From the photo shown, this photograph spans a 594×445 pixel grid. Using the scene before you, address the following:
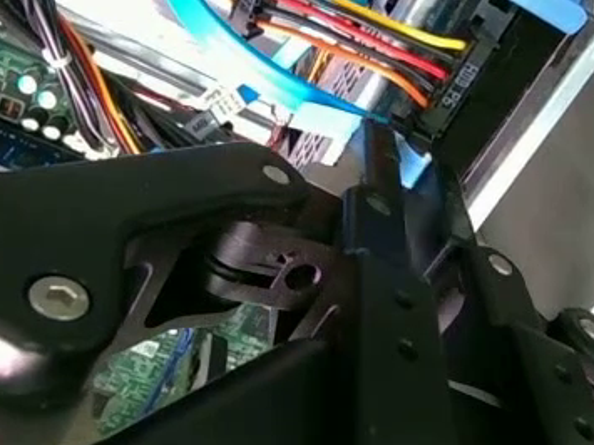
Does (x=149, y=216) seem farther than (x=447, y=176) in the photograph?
No

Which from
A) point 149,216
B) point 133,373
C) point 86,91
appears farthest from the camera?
point 133,373

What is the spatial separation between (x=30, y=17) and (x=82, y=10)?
3.03 inches

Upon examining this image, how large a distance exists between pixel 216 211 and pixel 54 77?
221 mm

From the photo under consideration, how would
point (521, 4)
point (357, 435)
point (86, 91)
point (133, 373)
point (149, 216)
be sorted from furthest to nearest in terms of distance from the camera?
point (133, 373)
point (86, 91)
point (521, 4)
point (149, 216)
point (357, 435)

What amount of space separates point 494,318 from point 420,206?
0.041 metres

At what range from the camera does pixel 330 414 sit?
0.077 m

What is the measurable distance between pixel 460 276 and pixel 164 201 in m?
0.056

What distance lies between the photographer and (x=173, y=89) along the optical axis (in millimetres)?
308

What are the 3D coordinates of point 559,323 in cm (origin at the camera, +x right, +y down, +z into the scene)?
(4.7, 1.8, 11.4)

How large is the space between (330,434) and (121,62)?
0.261m

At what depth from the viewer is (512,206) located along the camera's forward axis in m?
0.273

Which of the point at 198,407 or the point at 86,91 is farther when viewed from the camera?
the point at 86,91

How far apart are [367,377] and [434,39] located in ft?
0.295

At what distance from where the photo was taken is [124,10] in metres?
0.293

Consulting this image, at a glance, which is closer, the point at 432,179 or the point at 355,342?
the point at 355,342

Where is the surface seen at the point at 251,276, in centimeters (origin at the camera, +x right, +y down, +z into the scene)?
(-0.7, 0.9, 11.1)

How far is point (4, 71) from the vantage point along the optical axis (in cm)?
29.1

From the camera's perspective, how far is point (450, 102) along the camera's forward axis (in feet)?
0.480

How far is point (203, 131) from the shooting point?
0.261 m

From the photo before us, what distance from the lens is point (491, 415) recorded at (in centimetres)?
9.0

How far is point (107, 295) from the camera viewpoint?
74 mm

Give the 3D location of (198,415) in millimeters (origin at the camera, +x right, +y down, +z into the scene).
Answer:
(-10, 21, 72)
